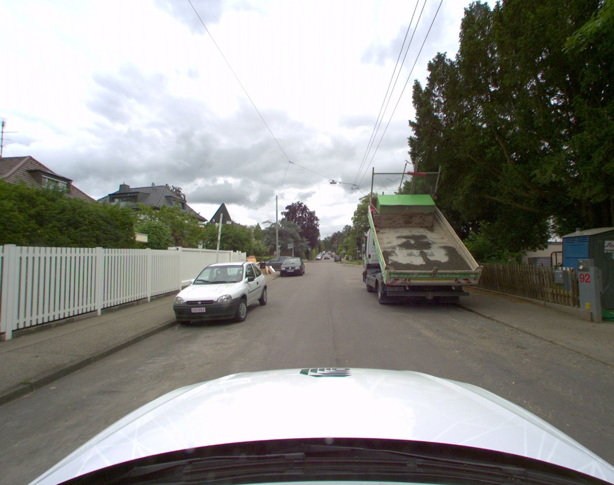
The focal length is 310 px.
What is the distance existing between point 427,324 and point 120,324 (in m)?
6.77

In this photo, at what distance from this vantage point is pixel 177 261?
1207 centimetres

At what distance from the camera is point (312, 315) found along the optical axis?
25.2 feet

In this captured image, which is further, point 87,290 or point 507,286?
point 507,286

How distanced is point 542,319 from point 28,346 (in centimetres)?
1005

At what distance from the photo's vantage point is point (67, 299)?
695 centimetres

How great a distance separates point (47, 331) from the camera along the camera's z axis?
248 inches

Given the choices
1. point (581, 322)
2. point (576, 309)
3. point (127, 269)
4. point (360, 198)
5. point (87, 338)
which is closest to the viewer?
point (87, 338)

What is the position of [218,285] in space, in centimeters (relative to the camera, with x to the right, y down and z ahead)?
(-213, 104, 756)

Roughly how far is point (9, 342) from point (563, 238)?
43.4ft

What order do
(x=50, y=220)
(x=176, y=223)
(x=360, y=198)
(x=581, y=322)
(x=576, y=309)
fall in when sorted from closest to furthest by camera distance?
(x=581, y=322) → (x=576, y=309) → (x=50, y=220) → (x=176, y=223) → (x=360, y=198)

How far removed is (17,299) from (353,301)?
7822mm

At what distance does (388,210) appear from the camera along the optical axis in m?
10.3

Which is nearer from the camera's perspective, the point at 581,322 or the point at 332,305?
the point at 581,322

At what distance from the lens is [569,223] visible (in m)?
8.68

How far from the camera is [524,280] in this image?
8682mm

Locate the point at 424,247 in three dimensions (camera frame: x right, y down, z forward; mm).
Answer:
(3688, 156, 9330)

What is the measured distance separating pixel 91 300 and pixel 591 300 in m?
11.6

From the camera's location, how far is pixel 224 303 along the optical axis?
6.93 m

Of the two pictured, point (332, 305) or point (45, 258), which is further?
point (332, 305)

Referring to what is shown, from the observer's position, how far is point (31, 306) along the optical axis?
20.2 ft

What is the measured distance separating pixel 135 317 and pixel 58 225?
9.07 feet

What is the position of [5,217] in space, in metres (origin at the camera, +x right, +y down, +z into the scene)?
(-5.99, -0.48, 6.44)
